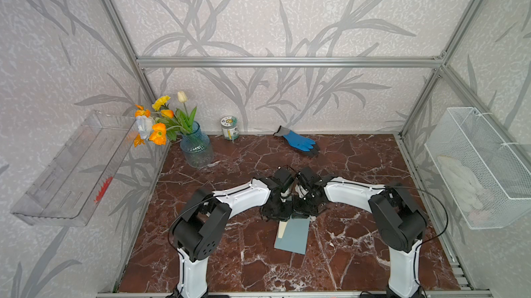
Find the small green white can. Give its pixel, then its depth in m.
(230, 129), 1.158 m
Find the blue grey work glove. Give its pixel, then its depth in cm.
(295, 140), 117.6 cm
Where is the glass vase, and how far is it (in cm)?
(195, 146), 101.8 cm
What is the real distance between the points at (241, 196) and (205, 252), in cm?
14.3
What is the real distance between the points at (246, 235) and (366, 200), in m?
0.504
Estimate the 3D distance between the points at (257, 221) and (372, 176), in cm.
53.2
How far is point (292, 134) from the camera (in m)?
1.222
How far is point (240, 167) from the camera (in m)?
1.113
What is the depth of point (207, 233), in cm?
49.5
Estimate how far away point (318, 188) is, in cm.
72.4
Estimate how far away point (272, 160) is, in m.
1.130
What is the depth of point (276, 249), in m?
0.871
